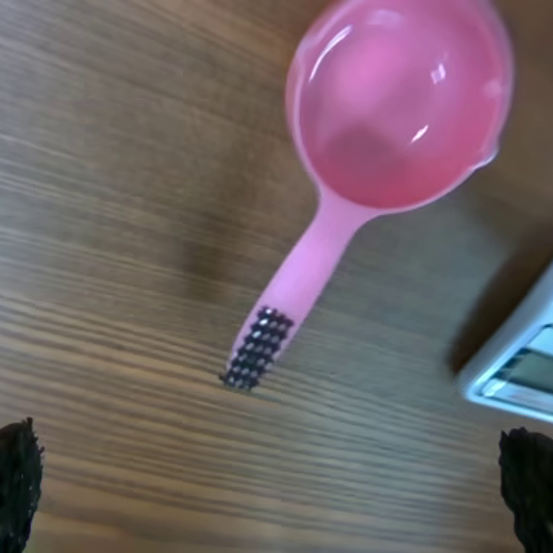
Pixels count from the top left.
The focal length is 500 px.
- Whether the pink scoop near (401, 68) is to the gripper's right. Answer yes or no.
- yes
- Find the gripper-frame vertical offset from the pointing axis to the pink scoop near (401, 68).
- 2.4 in up.
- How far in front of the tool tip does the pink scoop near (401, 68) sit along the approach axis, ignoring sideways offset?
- 5.0 in forward.
